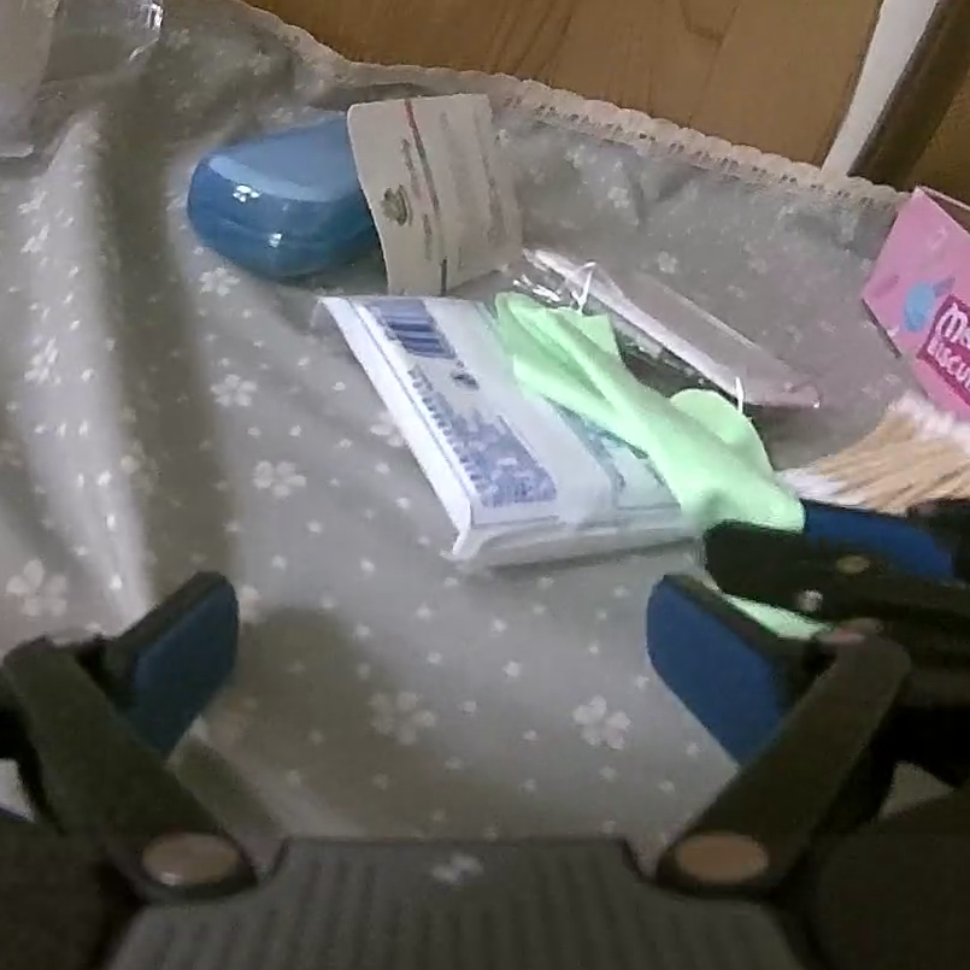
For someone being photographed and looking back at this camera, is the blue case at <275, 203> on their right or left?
right
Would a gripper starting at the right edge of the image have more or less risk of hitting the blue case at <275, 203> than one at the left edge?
less
